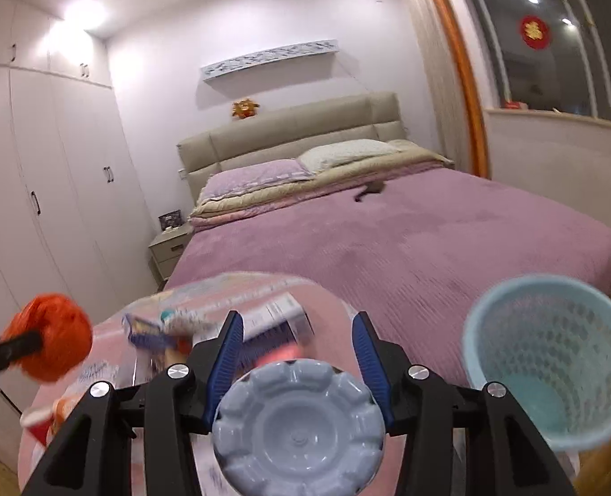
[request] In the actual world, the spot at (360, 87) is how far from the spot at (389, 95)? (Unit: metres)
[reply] 0.27 m
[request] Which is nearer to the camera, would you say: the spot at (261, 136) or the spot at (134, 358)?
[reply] the spot at (134, 358)
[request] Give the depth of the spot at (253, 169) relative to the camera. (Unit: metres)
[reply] 1.74 m
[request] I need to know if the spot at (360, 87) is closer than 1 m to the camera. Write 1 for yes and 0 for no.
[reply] 0
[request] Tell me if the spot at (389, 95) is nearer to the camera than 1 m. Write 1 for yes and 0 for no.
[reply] 0
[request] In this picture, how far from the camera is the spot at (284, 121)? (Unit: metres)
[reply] 2.01 m
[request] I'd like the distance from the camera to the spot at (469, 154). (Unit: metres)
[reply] 1.93 m
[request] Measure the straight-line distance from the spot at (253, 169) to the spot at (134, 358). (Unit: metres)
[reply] 1.62 m
